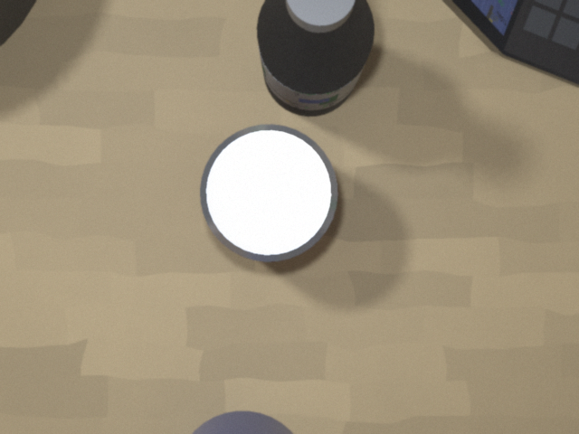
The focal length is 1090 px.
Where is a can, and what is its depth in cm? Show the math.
Position in the image: (269, 193)
Edges: (268, 124), (268, 261)
Apparent size = 261 - 124 = 137 px
Physical size ≈ 7.3 cm
Distance = focal length · physical size / apparent size = 1090 · 7.3 / 137 = 58.1 cm
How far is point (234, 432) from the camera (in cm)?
61.4
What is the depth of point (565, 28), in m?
0.68
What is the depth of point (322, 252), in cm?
68.8
